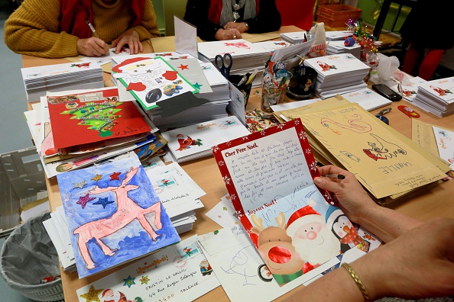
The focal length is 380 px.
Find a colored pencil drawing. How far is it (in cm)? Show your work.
Pixel: (112, 214)
Endpoints: (79, 170), (143, 254)
Size in the image = sqrt((143 - 79)**2 + (254 - 170)**2) = 106 px
Actual size ~ 15.9 cm
Distance = focal length * actual size / size in the image = 380 * 15.9 / 106 = 57.0 cm
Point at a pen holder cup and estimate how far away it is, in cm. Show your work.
Pixel: (302, 82)
Endpoints: (296, 100), (308, 66)
Size in the image = sqrt((308 - 296)**2 + (100 - 66)**2) = 36 px
Actual size ~ 9.1 cm
Distance = focal length * actual size / size in the image = 380 * 9.1 / 36 = 96.1 cm
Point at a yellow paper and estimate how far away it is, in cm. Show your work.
Pixel: (370, 150)
Endpoints: (303, 114), (426, 184)
Size in the image = sqrt((426 - 303)**2 + (184 - 114)**2) = 142 px
Actual size ~ 28.1 cm
Distance = focal length * actual size / size in the image = 380 * 28.1 / 142 = 75.2 cm
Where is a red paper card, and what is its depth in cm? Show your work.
Pixel: (283, 200)
Endpoints: (248, 135), (318, 265)
Size in the image = sqrt((318 - 248)**2 + (265 - 135)**2) = 148 px
Actual size ~ 24.6 cm
Distance = focal length * actual size / size in the image = 380 * 24.6 / 148 = 63.2 cm
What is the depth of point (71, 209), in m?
0.563
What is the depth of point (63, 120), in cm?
70.8
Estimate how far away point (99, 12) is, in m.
1.118
